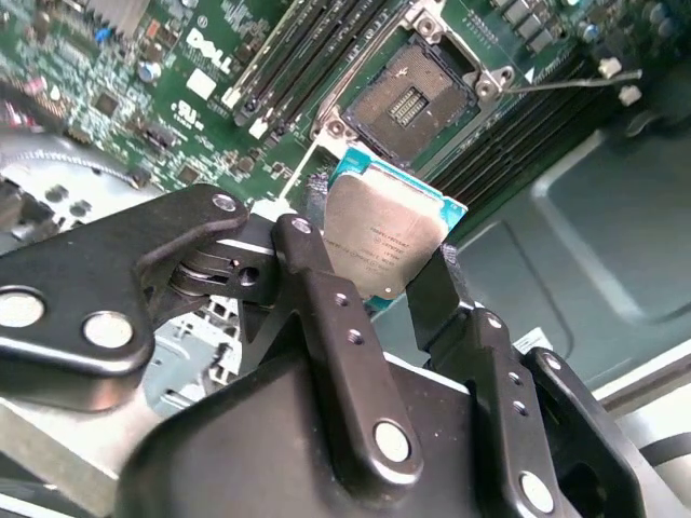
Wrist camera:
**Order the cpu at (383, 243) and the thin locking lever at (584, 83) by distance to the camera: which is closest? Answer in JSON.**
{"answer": "cpu"}

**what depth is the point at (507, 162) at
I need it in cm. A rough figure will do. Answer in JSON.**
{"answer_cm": 26}

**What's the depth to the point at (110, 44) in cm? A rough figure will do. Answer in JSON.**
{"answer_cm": 23}

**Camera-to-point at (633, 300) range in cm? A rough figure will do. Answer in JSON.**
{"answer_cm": 18}

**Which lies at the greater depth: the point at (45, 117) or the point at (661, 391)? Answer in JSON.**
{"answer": "point at (45, 117)"}

